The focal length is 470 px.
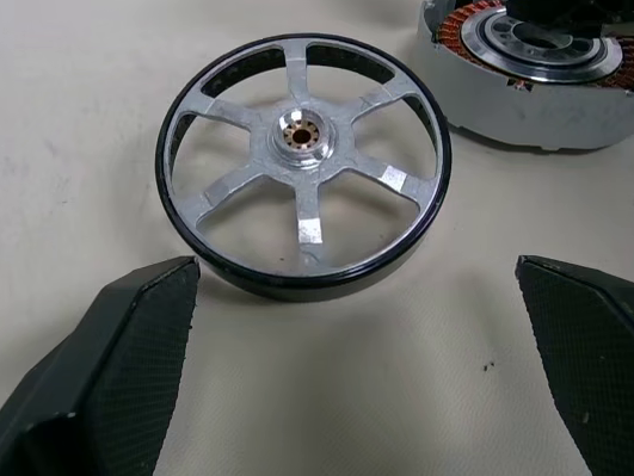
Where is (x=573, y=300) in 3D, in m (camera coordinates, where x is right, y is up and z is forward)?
(0.045, -0.011, 0.081)

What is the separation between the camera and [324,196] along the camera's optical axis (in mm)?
152

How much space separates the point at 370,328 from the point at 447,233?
0.041 meters

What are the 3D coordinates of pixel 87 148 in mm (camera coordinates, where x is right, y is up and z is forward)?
(-82, 32, 166)

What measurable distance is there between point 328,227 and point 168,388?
0.075 meters

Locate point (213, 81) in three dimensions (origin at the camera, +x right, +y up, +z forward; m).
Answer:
(-0.032, 0.049, 0.146)

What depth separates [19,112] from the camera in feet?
0.588

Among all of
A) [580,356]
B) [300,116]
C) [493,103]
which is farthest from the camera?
[493,103]

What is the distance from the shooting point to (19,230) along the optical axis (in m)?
0.144

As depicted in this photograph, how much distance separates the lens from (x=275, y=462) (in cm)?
10.4

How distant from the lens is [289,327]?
0.406 ft

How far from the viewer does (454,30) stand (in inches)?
7.21

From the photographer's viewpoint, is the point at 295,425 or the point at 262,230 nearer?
the point at 295,425

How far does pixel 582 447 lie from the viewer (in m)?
0.078

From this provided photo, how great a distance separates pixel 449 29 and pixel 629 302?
0.484ft

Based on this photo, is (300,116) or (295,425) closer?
(295,425)

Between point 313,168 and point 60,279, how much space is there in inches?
3.09

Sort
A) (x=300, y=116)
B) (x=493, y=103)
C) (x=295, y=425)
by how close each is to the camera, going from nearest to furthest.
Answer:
(x=295, y=425)
(x=300, y=116)
(x=493, y=103)

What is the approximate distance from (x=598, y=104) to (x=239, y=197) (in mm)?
120

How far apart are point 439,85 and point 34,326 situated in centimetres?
14.9

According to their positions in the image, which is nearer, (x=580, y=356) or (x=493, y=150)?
(x=580, y=356)

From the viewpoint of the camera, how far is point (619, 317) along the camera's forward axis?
2.71 inches

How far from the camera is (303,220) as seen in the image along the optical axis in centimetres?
12.3
